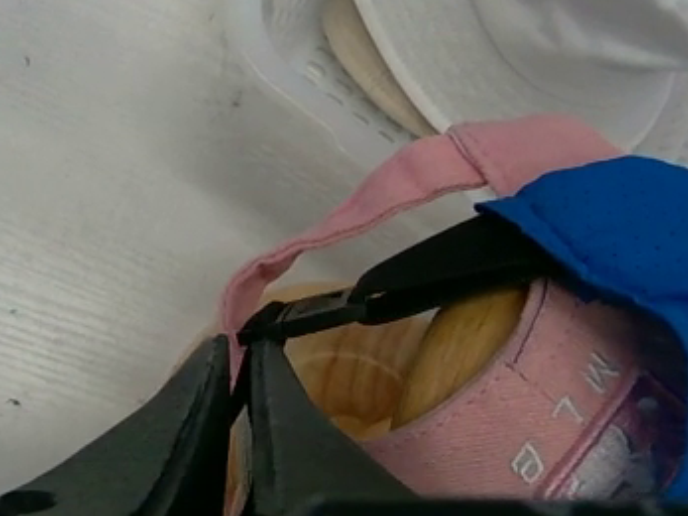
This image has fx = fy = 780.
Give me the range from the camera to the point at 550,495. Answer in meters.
0.13

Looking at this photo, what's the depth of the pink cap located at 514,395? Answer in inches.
5

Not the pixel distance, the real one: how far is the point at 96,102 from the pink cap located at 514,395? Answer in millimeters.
266

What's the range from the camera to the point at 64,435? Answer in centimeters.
31

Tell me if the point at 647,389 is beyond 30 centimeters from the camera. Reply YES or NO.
NO

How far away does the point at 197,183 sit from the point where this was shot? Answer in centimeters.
35

